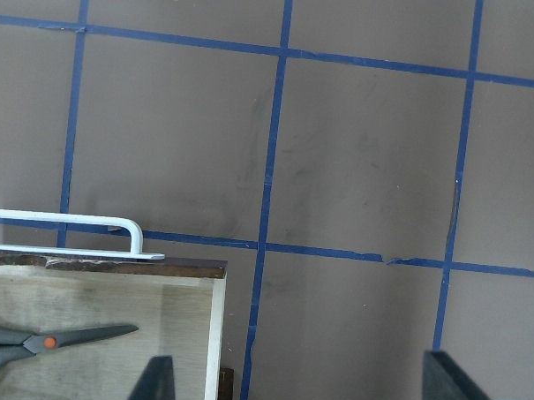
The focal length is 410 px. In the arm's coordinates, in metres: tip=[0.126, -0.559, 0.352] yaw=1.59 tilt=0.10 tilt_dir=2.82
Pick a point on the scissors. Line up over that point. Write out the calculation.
Scissors: pixel (3, 344)
Going straight down, the gripper lands at: (266, 258)
Offset right in the picture ≈ -0.239 m
Offset up in the picture ≈ -0.054 m
Picture right, in the arm's axes = (cos(yaw), sin(yaw)) = (cos(1.59), sin(1.59)) = (-0.019, 1.000)
Picture up, in the arm's axes = (-sin(yaw), cos(yaw)) = (-1.000, -0.019)
Move = offset right × picture right + offset up × picture up = -0.239 × (-0.019, 1.000) + (-0.054) × (-1.000, -0.019) = (0.059, -0.238) m
New position = tip + move = (0.126, -0.559) + (0.059, -0.238) = (0.185, -0.797) m
Distance to move = √(0.059² + (-0.238)²) = 0.245 m
Lined up already (within 0.02 m)? 0.245 ≥ 0.02, so no
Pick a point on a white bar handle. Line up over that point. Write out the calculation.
White bar handle: pixel (25, 215)
Going straight down, the gripper lands at: (266, 258)
Offset right in the picture ≈ -0.272 m
Offset up in the picture ≈ 0.059 m
Picture right, in the arm's axes = (cos(yaw), sin(yaw)) = (cos(1.59), sin(1.59)) = (-0.019, 1.000)
Picture up, in the arm's axes = (-sin(yaw), cos(yaw)) = (-1.000, -0.019)
Move = offset right × picture right + offset up × picture up = -0.272 × (-0.019, 1.000) + 0.059 × (-1.000, -0.019) = (-0.054, -0.273) m
New position = tip + move = (0.126, -0.559) + (-0.054, -0.273) = (0.072, -0.832) m
Distance to move = √((-0.054)² + (-0.273)²) = 0.278 m
Lined up already (within 0.02 m)? 0.278 ≥ 0.02, so no
